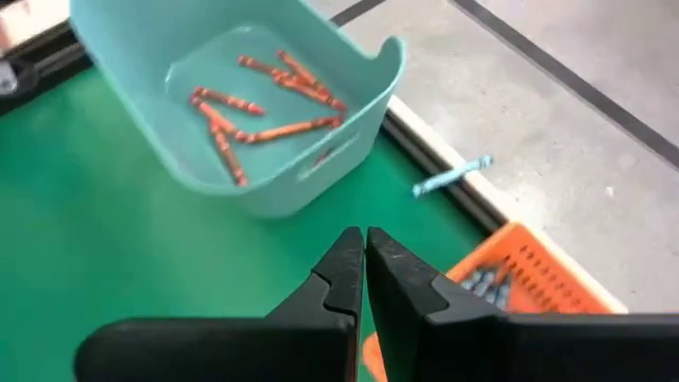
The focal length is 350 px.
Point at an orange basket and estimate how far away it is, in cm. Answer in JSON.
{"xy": [550, 290], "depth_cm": 26.3}
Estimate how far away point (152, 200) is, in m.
0.346
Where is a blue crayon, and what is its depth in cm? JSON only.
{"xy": [439, 180], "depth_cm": 30.9}
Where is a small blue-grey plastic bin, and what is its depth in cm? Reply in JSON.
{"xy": [166, 46], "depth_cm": 37.6}
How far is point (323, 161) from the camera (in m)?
0.261
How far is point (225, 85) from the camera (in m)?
0.391
